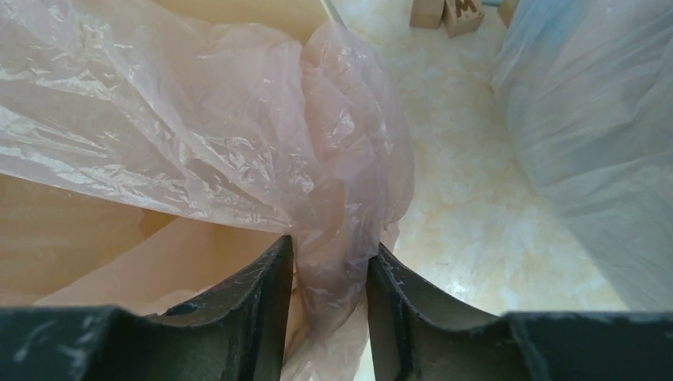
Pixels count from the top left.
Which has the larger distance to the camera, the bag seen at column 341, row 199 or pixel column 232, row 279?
The bag seen at column 341, row 199.

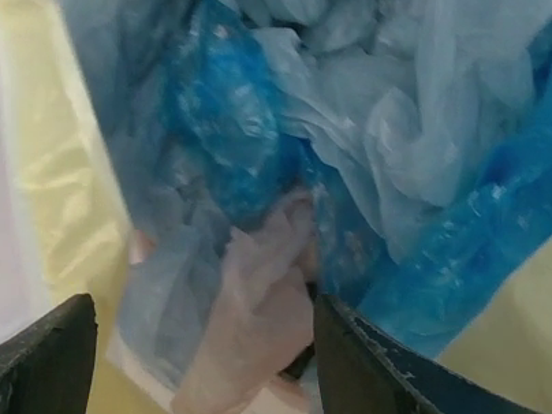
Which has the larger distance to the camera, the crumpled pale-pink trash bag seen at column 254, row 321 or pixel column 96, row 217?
The crumpled pale-pink trash bag seen at column 254, row 321.

